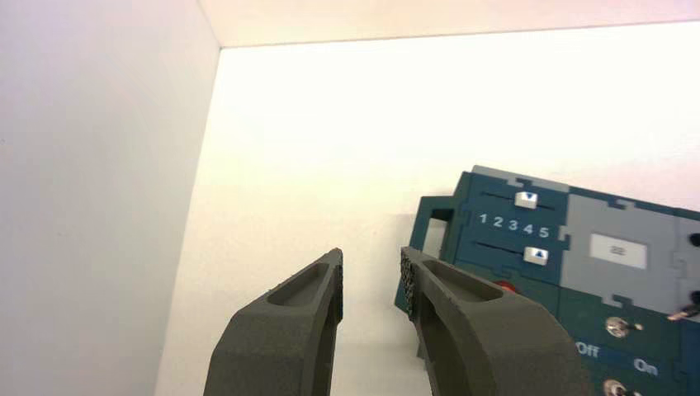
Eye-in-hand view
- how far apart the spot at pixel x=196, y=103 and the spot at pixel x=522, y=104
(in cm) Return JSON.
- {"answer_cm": 47.6}
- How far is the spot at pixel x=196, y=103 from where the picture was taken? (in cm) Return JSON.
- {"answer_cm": 53.3}
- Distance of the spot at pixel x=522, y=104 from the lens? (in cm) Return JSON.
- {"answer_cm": 50.7}
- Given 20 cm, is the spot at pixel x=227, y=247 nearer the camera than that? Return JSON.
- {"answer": false}
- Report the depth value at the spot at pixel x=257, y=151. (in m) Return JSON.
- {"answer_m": 0.528}
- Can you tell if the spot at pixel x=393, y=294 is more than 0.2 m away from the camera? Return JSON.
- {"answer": true}
